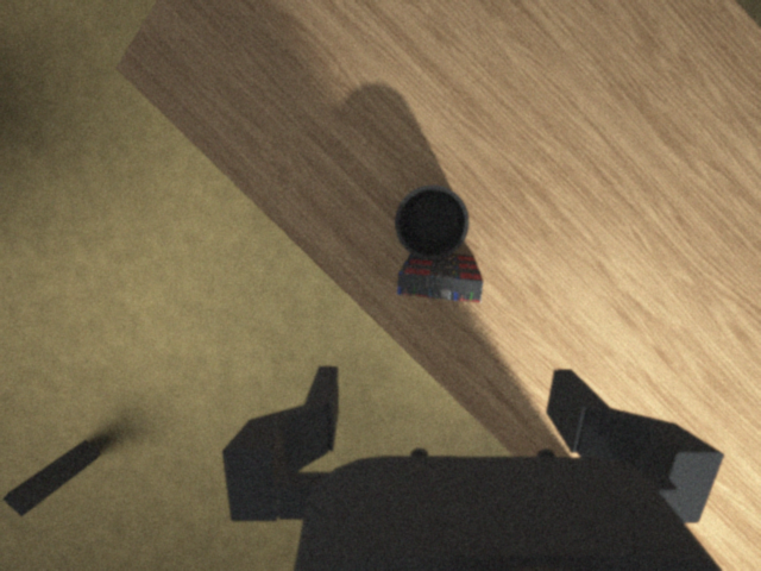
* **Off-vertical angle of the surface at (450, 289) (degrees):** 90
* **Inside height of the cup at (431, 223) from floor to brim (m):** 0.093
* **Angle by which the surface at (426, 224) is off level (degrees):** 0
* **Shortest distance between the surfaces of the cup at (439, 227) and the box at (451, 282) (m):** 0.006
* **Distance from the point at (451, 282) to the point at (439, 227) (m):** 0.155
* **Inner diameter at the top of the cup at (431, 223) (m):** 0.070
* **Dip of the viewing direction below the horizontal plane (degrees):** 74
